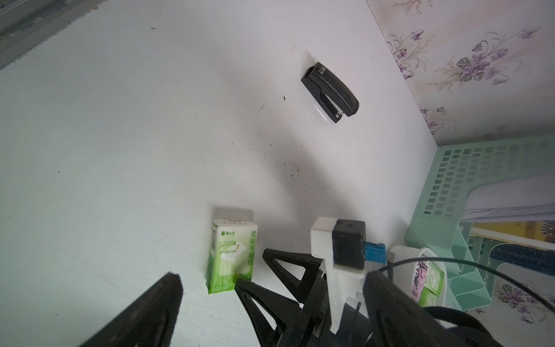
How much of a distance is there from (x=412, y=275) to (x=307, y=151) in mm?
307

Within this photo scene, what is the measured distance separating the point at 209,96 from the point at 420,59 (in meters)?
0.548

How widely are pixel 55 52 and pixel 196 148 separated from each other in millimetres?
150

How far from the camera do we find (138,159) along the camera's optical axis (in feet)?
0.699

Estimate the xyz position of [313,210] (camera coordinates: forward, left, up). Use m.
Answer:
(0.335, -0.068, -0.063)

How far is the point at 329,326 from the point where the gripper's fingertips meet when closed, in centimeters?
15.2

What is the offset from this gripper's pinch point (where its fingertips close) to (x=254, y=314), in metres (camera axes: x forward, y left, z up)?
(0.106, 0.020, -0.088)

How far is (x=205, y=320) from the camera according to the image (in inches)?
9.54

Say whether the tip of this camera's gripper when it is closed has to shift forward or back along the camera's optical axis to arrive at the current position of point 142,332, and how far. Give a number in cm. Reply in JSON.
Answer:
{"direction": "back", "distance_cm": 2.7}

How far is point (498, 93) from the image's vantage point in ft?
1.532

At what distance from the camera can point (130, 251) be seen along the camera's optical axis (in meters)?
0.207

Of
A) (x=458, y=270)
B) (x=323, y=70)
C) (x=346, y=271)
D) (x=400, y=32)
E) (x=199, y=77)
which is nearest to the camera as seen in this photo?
(x=346, y=271)

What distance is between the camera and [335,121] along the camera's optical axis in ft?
1.194

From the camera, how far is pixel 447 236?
1.405 ft

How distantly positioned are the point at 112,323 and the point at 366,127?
1.496ft

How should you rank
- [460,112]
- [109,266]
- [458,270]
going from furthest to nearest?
1. [460,112]
2. [458,270]
3. [109,266]

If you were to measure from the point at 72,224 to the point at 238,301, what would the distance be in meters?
0.202

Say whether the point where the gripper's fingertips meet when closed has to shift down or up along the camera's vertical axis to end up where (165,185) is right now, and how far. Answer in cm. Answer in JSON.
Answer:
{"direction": "up", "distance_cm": 3.5}

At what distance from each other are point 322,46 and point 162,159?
0.327 m

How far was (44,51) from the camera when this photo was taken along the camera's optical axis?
0.598ft

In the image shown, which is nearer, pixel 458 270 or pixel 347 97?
pixel 347 97

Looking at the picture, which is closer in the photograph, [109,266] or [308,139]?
[109,266]

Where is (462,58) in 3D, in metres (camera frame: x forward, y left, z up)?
(0.453, -0.441, 0.247)

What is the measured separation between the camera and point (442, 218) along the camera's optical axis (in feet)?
1.513

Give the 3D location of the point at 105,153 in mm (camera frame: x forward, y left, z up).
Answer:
(199, 173, 17)

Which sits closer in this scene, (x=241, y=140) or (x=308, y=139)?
(x=241, y=140)

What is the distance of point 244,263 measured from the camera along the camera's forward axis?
240 mm
